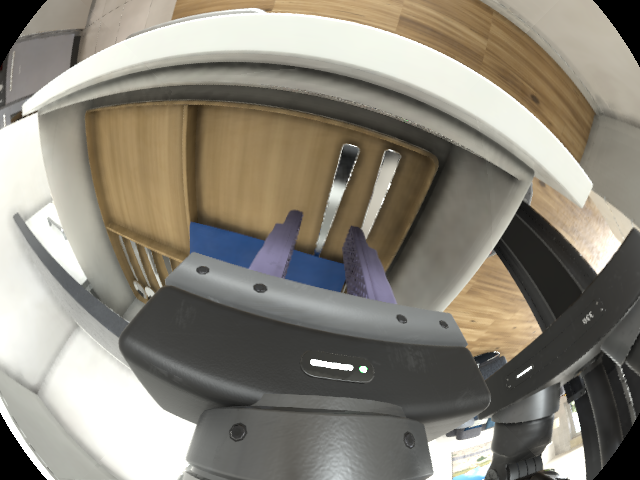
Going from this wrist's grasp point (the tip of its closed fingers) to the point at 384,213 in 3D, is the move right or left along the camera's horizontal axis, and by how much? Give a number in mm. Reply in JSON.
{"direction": "right", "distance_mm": 61}

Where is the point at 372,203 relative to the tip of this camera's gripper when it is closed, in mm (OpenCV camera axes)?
(46, -27, 13)

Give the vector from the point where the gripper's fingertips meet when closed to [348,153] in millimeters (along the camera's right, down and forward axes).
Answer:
(21, -66, -9)

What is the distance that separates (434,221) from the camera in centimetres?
17.7

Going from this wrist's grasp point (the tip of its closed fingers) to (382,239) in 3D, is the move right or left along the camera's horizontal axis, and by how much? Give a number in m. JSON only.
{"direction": "right", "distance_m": 0.063}

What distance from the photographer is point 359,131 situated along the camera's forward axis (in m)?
0.15

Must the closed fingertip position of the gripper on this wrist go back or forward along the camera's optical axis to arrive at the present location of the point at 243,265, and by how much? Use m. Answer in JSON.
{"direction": "forward", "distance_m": 0.067}

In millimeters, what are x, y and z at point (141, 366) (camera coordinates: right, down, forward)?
(-41, 29, 32)

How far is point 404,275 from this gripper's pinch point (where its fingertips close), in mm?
98

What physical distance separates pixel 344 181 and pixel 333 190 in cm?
1.4

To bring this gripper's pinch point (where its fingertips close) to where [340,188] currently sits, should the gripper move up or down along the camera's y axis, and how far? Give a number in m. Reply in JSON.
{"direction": "up", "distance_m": 0.039}

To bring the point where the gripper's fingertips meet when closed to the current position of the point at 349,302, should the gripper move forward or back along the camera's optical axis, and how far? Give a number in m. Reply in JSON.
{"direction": "back", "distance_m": 0.112}

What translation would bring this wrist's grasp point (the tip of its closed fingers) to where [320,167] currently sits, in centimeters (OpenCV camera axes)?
(-0.2, -5.9, 0.7)

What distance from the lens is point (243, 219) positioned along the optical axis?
0.777 feet

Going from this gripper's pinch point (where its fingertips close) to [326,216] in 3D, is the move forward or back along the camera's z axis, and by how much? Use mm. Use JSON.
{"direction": "forward", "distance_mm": 28}

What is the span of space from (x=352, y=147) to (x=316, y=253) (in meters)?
0.12

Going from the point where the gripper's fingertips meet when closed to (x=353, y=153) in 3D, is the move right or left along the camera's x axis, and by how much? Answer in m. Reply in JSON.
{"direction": "right", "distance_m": 0.026}

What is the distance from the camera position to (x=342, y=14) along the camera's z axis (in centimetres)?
53.8

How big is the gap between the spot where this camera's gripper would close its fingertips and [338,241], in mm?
54
